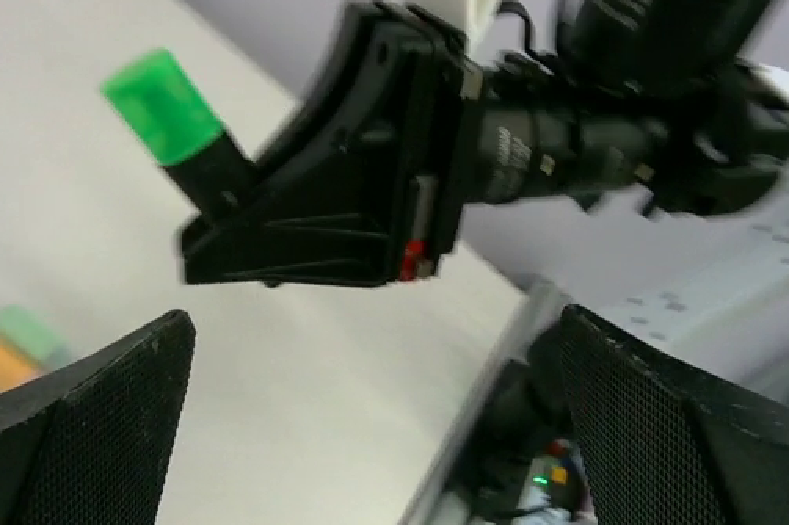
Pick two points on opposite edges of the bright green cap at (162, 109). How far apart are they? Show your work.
Physical size ≈ 2.4 cm
Edge pixels: (134, 130), (193, 87)
Apparent size = √((193 - 134)² + (130 - 87)²) = 73 px
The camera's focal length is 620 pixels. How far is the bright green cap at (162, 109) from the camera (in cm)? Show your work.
Distance = focal length × physical size / apparent size = 620 × 2.4 / 73 = 20.4 cm
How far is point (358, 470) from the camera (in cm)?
47.4
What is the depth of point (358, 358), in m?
0.550
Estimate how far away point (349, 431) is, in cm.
49.3
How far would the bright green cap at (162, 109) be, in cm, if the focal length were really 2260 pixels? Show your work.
Distance = focal length × physical size / apparent size = 2260 × 2.4 / 73 = 74.3 cm
